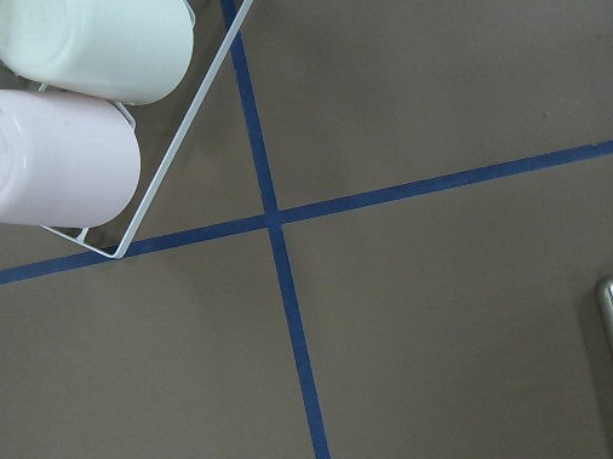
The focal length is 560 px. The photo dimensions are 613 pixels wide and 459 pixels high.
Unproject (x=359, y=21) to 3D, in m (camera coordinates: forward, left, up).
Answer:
(0.413, -0.038, 0.151)

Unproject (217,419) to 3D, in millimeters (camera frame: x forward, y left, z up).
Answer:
(382, 61, -130)

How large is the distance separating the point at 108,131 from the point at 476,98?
255 mm

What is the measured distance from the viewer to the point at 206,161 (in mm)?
402

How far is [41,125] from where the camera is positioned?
0.251 meters

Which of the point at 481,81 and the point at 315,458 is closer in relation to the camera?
the point at 315,458

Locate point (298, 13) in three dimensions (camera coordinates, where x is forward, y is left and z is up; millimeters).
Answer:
(414, 6, 157)

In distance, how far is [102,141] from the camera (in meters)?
0.284

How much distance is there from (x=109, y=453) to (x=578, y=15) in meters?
0.454

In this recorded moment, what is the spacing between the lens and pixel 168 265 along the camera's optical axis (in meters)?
0.394

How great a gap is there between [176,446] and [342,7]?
33.2cm

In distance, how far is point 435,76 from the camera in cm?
40.8

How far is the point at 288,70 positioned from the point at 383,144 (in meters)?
0.087

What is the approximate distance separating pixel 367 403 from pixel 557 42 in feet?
0.955

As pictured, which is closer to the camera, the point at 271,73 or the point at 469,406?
the point at 469,406

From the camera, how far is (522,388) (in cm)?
38.3

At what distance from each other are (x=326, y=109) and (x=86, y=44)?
18.9 cm

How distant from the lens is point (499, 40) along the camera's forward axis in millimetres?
410

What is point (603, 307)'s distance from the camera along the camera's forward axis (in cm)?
38.4

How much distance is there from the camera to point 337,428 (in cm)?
38.1
